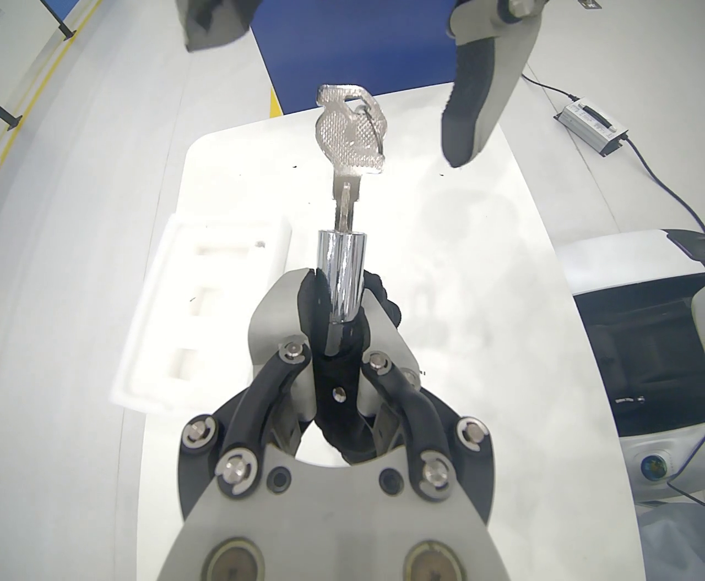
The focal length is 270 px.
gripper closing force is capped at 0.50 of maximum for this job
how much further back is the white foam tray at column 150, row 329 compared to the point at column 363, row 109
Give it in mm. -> 276 mm
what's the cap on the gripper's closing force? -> the closing force is capped at 0.50 of maximum.
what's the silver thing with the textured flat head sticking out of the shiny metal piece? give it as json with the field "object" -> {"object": "key"}
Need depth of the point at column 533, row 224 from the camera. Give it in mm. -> 372 mm
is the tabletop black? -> no, it's white
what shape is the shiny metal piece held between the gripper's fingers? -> a cylinder
